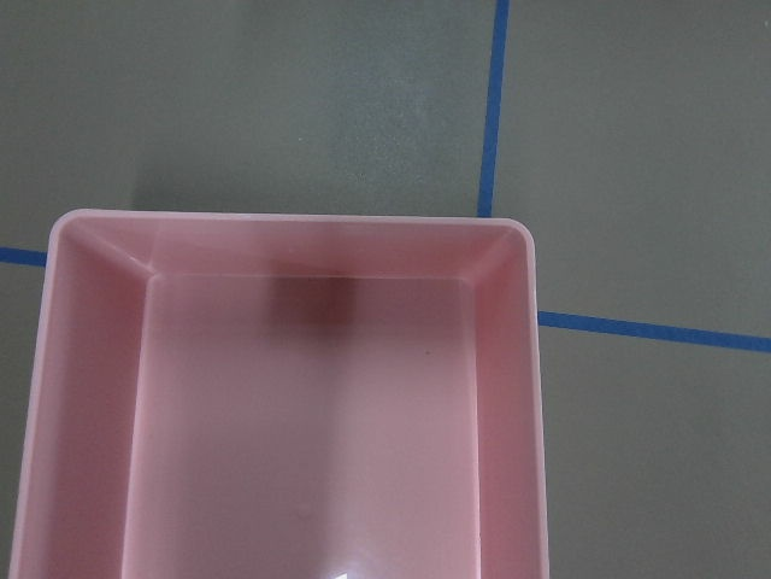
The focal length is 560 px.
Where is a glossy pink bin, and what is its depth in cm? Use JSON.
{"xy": [287, 397], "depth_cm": 36.7}
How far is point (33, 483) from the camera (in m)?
0.262
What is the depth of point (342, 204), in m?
0.396
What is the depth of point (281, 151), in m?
0.401
